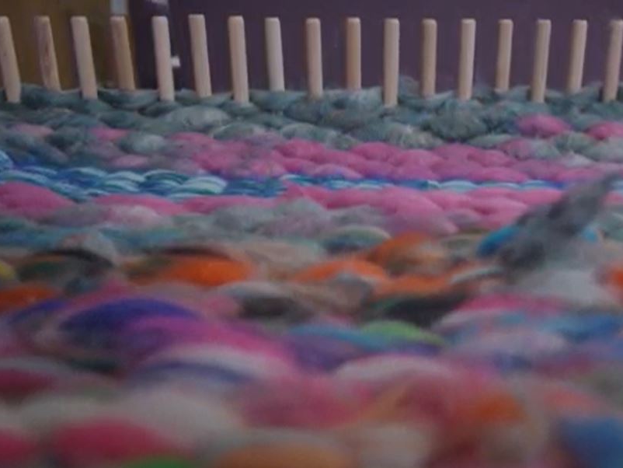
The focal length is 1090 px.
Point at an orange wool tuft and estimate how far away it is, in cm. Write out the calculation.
Pixel: (201, 271)
Edge pixels: (137, 281), (253, 270)
Span in the image = √((253 − 137)² + (281 − 270)²) = 117 px
Real span ≈ 4.7 cm
Distance from the camera = focal length × real span ÷ span in the image = 1090 × 4.7 ÷ 117 = 43.8 cm
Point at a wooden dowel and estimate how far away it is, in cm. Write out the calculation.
Pixel: (391, 61)
Edge pixels: (390, 106), (392, 18)
Span in the image = √((392 − 390)² + (106 − 18)²) = 88 px
Real span ≈ 5.6 cm
Distance from the camera = focal length × real span ÷ span in the image = 1090 × 5.6 ÷ 88 = 69.4 cm
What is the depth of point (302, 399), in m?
0.353
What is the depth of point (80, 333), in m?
0.384
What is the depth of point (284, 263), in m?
0.454
